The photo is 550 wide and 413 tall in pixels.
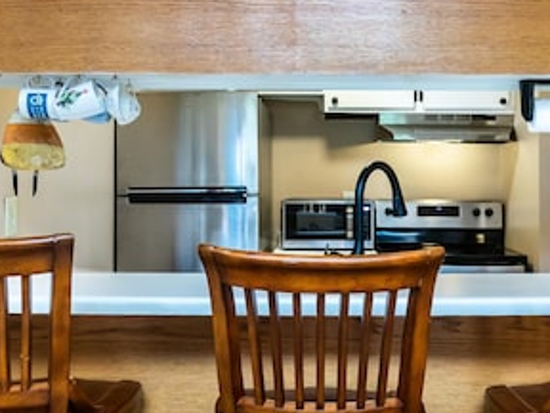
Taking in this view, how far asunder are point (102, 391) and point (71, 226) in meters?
1.73

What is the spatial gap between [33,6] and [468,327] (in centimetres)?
133

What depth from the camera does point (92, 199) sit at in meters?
3.34

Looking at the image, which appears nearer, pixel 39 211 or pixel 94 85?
pixel 94 85

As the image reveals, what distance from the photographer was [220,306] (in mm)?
1196

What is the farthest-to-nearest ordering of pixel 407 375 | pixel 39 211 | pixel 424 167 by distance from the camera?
pixel 424 167 > pixel 39 211 > pixel 407 375

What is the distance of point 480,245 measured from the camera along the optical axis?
13.0 feet

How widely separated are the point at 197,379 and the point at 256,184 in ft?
6.51

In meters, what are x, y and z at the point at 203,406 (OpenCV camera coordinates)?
(-0.18, 0.49, 1.67)

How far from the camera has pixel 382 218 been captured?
157 inches

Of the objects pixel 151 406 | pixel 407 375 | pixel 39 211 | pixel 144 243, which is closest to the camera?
pixel 407 375

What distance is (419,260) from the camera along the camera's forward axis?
1.13m

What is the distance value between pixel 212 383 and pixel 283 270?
67cm

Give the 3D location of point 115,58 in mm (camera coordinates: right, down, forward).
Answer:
(-404, -370, 1773)

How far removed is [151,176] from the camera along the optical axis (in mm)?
3553

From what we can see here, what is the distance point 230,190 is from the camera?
11.6 ft

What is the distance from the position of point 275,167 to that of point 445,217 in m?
1.04

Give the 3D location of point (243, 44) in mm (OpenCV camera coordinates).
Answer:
(-81, -401, 1780)

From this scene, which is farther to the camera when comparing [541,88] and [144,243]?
[144,243]

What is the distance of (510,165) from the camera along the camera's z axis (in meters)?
4.02

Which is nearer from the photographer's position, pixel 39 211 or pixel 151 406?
pixel 151 406

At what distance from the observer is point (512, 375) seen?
65.9 inches

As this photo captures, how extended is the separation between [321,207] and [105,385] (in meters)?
2.41
